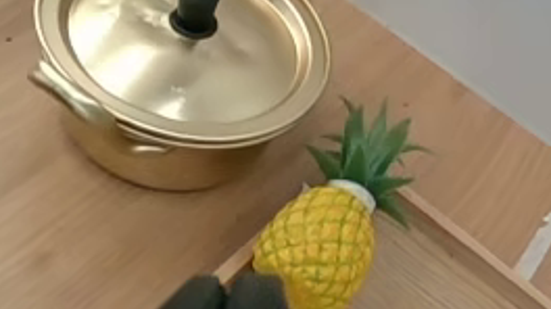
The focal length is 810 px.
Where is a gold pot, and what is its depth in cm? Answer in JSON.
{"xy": [186, 53], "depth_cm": 44.8}
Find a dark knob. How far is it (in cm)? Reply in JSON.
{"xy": [197, 11], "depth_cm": 44.8}
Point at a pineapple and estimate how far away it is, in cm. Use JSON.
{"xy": [316, 245], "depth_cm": 39.7}
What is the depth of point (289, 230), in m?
0.403
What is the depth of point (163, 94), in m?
0.425
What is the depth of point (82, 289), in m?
0.413
